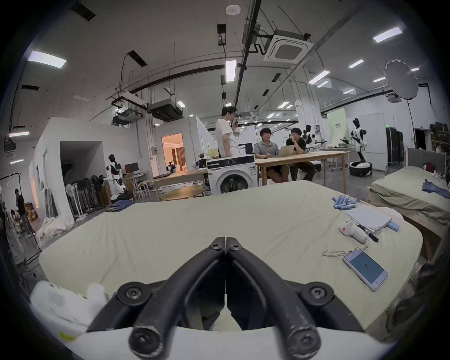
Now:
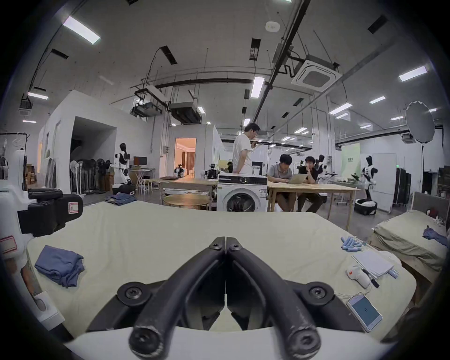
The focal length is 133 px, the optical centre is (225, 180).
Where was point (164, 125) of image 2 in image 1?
[147, 127]
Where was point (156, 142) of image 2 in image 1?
[144, 146]
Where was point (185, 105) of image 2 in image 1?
[163, 103]
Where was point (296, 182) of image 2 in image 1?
[285, 155]
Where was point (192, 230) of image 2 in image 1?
[187, 215]
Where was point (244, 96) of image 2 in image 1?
[221, 81]
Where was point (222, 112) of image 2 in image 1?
[202, 101]
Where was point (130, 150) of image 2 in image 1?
[120, 159]
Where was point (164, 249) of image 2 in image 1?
[163, 236]
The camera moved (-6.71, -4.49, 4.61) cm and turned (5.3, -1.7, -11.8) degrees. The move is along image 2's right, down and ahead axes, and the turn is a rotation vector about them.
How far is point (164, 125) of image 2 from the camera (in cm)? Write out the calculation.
Match in image 1: (147, 127)
Lens distortion: too large to triangulate
Depth ≈ 571.2 cm
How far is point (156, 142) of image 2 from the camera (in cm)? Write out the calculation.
Match in image 1: (144, 146)
Lens distortion: too large to triangulate
Depth ≈ 566.9 cm
